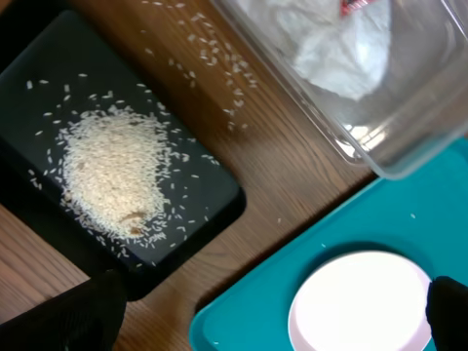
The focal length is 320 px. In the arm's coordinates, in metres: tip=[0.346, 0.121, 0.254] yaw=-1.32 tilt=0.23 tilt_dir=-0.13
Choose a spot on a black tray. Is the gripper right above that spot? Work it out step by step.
Black tray: at (39, 44)
Spot straight below the gripper: (256, 150)
Gap right in the picture ~ -0.211 m
Gap up in the picture ~ 0.105 m
Picture right, in the arm's axes = (cos(yaw), sin(yaw)) = (cos(-1.32), sin(-1.32)) = (0.248, -0.969)
Picture up, in the arm's axes = (-sin(yaw), cos(yaw)) = (0.969, 0.248)
Move = gap right * picture right + gap up * picture up = -0.211 * (0.248, -0.969) + 0.105 * (0.969, 0.248) = (0.049, 0.230) m
New position = tip + move = (0.346, 0.121) + (0.049, 0.230) = (0.395, 0.351) m
Distance to move = sqrt(0.049**2 + 0.230**2) = 0.235 m
Lined up (within 0.02 m)? 0.235 >= 0.02, so no
